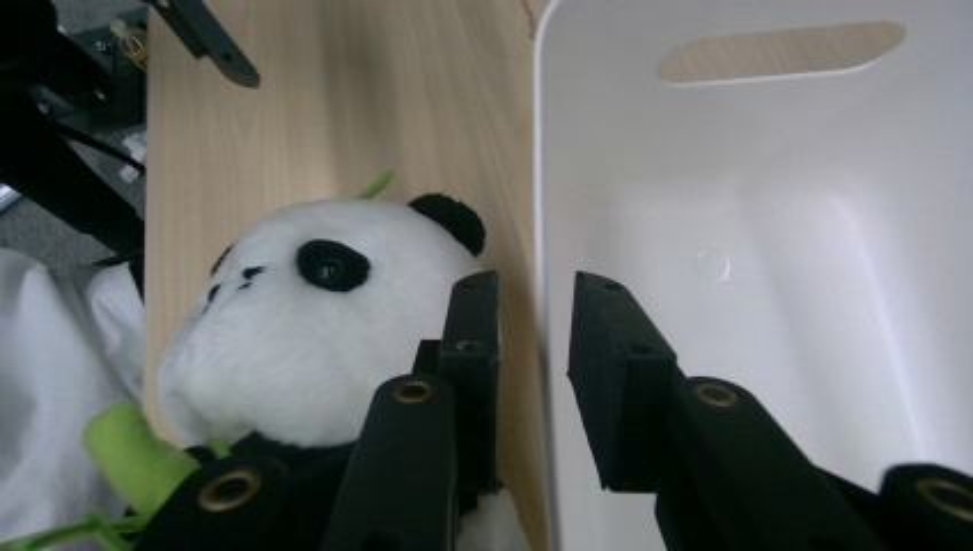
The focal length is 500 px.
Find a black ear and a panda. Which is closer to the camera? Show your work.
Black ear: at (434, 205), depth ≈ 21.8 cm
Panda: at (322, 301), depth ≈ 16.9 cm
Depths: 16.9 < 21.8
Answer: panda
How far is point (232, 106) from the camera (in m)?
0.325
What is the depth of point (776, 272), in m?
0.246
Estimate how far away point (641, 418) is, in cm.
7.5
